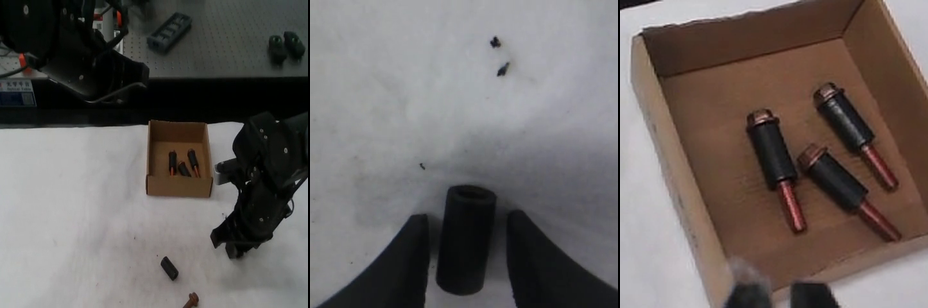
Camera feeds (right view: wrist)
**Question:** I want to know how far the surface at (713, 250) is from the camera. Measure in cm. Round it.
**Answer:** 31

**Question:** How far into the scene is the cardboard box at (718, 98), counting from the camera (cm)? Round it.
**Answer:** 40

**Question:** the depth at the surface at (859, 10) (cm)? Round it.
**Answer:** 41

